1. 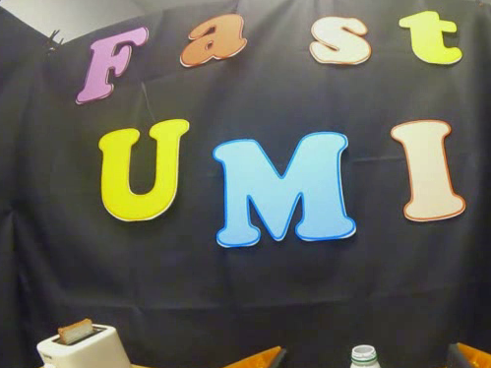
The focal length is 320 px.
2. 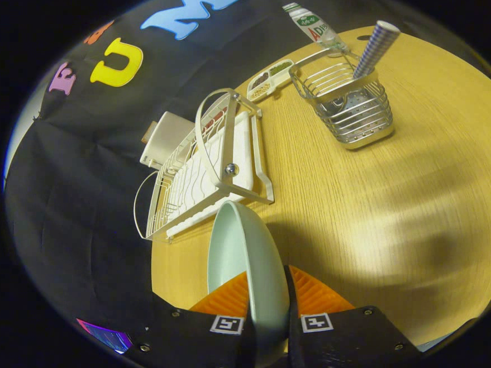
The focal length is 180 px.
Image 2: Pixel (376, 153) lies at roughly 0.159 m from the camera.
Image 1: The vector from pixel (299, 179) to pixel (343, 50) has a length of 0.454 m.
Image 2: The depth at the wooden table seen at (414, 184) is 0.115 m.
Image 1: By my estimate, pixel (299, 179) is 0.784 m from the camera.
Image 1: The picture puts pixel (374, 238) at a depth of 0.710 m.
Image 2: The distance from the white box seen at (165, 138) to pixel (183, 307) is 0.554 m.
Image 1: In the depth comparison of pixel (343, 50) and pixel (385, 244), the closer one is pixel (385, 244).
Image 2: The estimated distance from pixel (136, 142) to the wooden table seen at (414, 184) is 1.104 m.
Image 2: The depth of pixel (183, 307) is 0.323 m.
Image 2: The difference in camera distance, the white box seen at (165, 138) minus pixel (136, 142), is -0.325 m.
